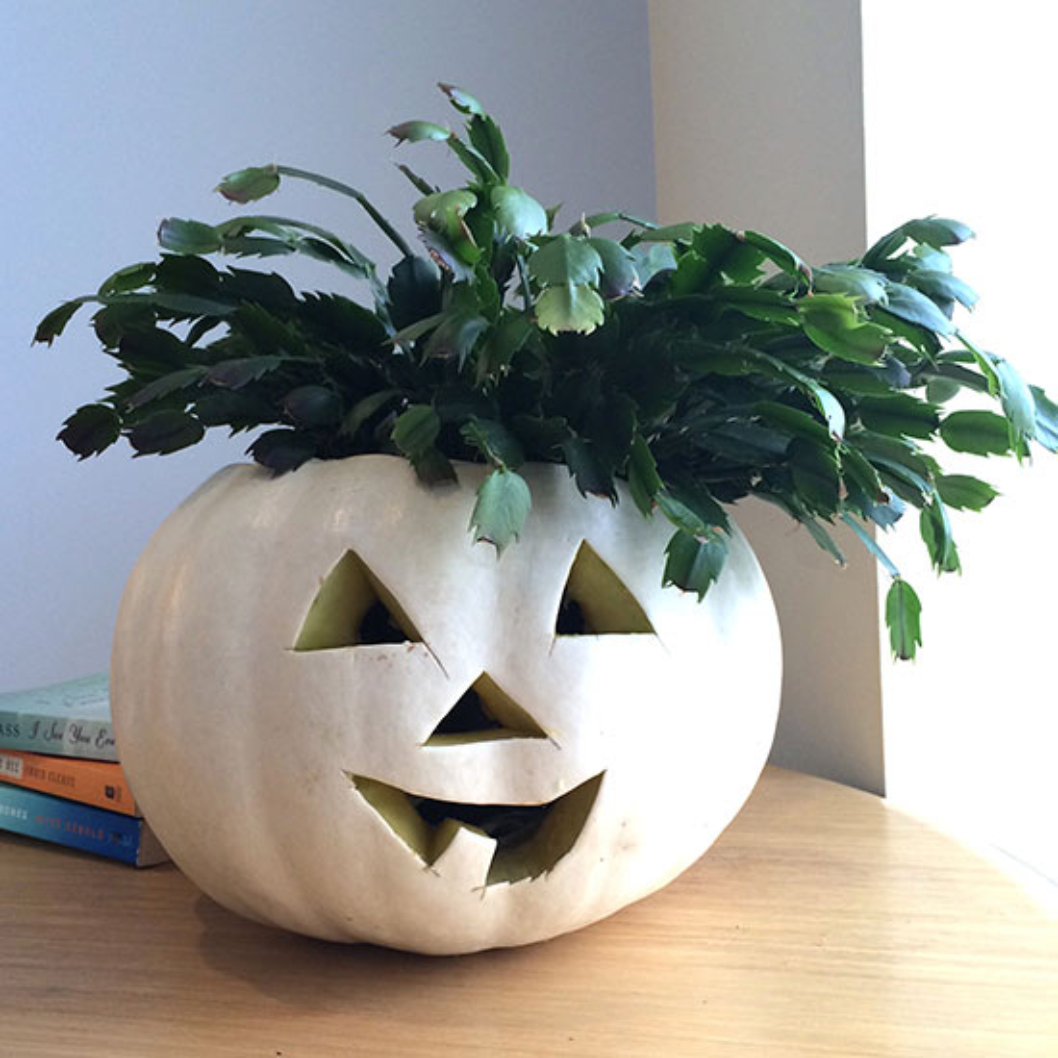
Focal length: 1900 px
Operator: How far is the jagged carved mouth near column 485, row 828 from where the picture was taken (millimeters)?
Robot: 795 millimeters.
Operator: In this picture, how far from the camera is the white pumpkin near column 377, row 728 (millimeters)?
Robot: 736 millimeters.
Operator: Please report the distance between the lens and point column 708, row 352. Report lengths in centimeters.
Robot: 74.9 centimeters.
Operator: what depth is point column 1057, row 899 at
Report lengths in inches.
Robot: 33.3 inches.
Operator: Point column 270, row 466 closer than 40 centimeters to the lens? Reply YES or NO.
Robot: NO.
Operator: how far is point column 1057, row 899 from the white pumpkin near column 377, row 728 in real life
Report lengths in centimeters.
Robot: 32.6 centimeters.
